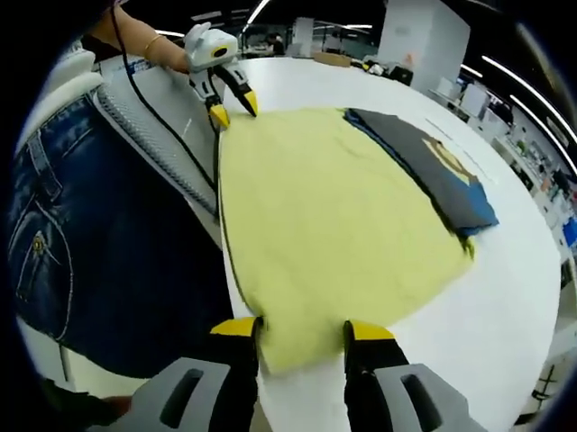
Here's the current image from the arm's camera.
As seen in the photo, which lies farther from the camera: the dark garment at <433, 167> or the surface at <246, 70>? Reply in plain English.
I think the surface at <246, 70>.
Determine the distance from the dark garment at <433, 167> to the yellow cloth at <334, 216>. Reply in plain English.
Approximately 211 millimetres.
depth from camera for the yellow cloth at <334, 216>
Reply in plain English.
Roughly 163 millimetres from the viewpoint.
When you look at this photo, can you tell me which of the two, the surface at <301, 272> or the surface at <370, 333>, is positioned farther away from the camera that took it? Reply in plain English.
The surface at <301, 272> is deeper.
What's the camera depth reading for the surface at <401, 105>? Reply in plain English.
About 448 millimetres from the camera.
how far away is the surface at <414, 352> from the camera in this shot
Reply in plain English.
Roughly 97 millimetres from the viewpoint.
